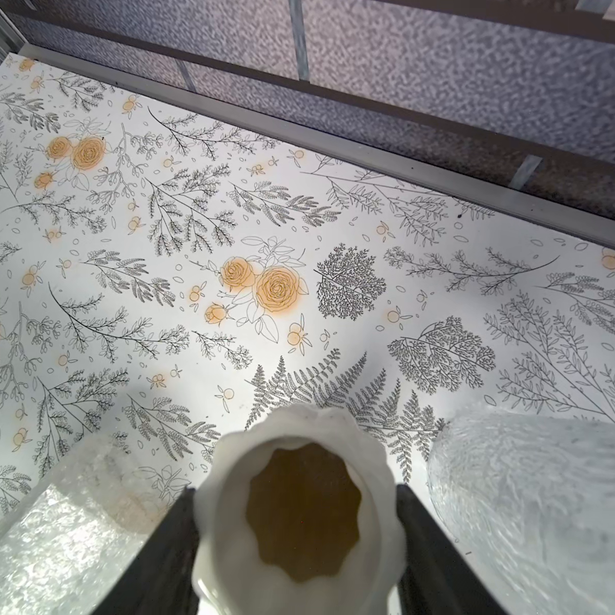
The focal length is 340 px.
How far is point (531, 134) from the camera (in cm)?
26.1
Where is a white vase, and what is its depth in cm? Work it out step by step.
Pixel: (243, 586)
Edge pixels: (195, 509), (395, 509)
Size in the image = 395 − 195 = 200 px
Physical size ≈ 4.8 cm
Depth = focal length × physical size ÷ size in the image = 340 × 4.8 ÷ 200 = 8.2 cm
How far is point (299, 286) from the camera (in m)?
0.295
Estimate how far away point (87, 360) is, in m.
0.307
